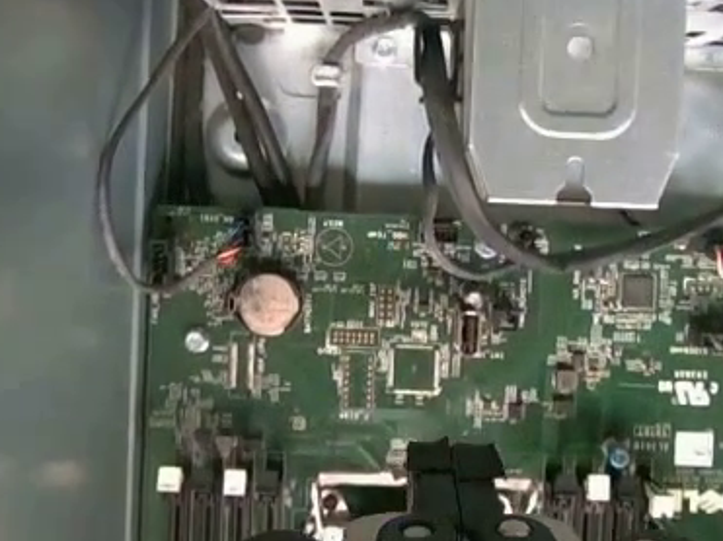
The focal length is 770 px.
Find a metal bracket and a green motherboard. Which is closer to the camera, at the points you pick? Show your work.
Metal bracket: pixel (575, 34), depth ≈ 17.7 cm
Green motherboard: pixel (646, 396), depth ≈ 26.4 cm
Compare the depths: 17.7 < 26.4
Answer: metal bracket
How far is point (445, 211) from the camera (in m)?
0.263
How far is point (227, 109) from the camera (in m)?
0.272
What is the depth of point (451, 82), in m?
0.193
